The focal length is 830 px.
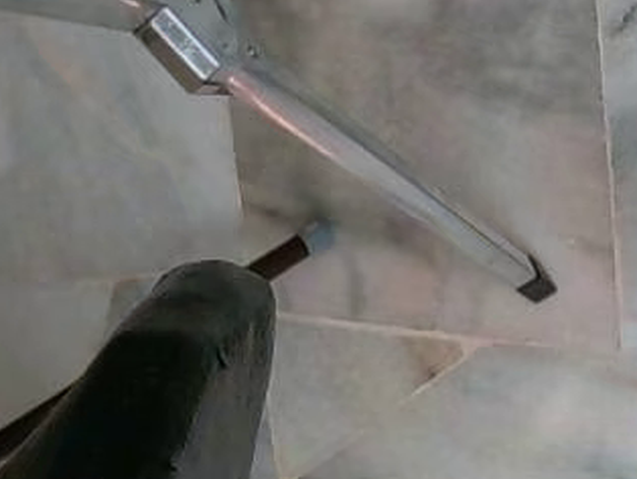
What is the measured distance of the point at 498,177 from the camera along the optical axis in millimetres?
655

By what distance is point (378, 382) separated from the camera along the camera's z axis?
717 millimetres

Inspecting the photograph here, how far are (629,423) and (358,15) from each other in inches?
15.64

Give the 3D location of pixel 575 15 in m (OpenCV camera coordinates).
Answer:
(0.196, -0.172, 0.618)

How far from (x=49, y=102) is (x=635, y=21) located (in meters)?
0.54

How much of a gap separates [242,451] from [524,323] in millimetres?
598

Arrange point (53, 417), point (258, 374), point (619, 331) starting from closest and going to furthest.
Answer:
point (53, 417) → point (258, 374) → point (619, 331)

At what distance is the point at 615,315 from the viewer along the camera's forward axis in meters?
0.64

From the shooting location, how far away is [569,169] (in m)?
0.63

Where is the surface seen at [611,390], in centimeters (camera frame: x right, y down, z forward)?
(23.5, 12.1, 64.4)

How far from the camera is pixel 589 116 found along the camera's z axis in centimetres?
62.3

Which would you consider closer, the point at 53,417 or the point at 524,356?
the point at 53,417

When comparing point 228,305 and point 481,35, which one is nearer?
point 228,305

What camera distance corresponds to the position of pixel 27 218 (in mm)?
851

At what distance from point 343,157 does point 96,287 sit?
1.392 ft

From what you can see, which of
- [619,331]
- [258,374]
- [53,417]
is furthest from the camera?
[619,331]

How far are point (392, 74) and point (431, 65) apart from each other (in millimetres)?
33

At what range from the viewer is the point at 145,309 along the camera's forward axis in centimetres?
8.6

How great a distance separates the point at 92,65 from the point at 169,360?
2.497 ft

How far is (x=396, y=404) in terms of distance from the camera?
71.4 cm

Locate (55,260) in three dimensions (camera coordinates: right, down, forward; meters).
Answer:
(-0.249, 0.020, 0.843)

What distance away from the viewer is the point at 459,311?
68.2 cm

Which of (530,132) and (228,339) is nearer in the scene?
(228,339)
